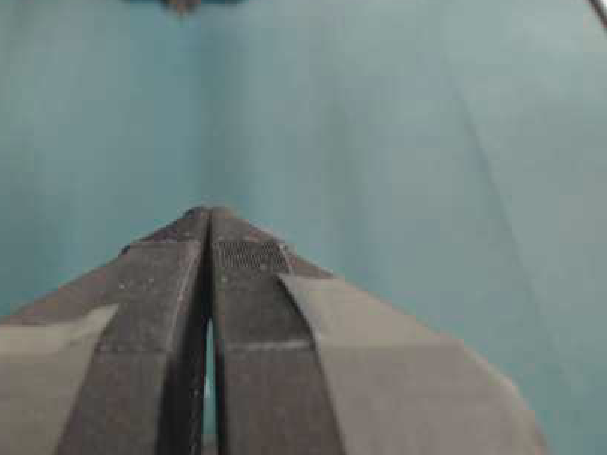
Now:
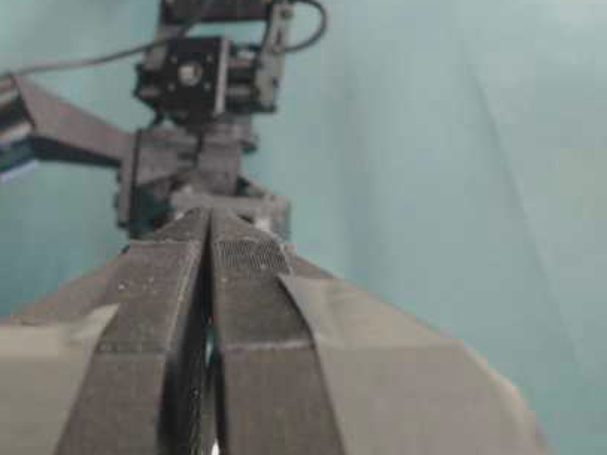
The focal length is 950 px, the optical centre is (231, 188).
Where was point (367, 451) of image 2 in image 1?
on the gripper
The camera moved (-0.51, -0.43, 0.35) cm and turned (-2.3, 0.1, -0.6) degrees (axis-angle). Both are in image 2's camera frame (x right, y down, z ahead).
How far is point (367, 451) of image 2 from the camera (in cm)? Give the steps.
In image 1: it moves with the camera, so can't triangulate
Depth by eye ≈ 6.4 cm
